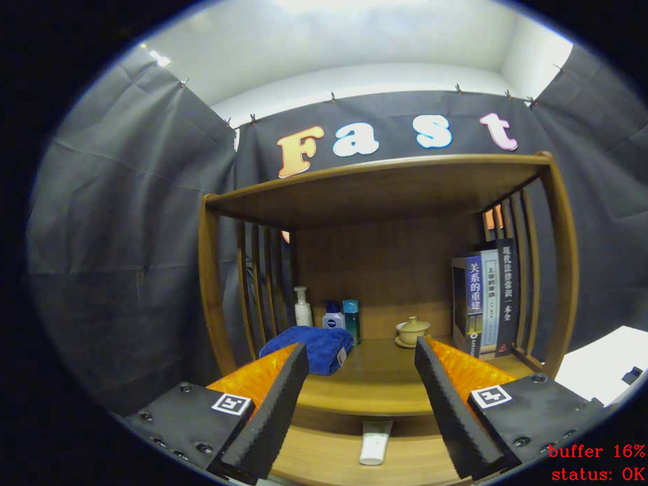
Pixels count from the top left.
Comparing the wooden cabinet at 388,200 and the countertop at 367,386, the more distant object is the wooden cabinet.
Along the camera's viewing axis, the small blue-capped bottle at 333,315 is 566 mm out.
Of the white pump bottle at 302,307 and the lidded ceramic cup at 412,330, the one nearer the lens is the lidded ceramic cup.
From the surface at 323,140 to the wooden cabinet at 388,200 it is 1258 mm.
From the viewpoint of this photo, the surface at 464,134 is 1121 mm away.
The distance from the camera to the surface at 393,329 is 571 mm.
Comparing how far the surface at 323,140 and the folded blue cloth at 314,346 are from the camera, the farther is the surface at 323,140.
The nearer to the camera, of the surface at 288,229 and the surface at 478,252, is the surface at 478,252.
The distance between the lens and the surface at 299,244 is 702 mm.
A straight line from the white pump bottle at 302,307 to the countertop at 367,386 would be 321 mm long.
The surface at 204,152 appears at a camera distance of 1256 mm.
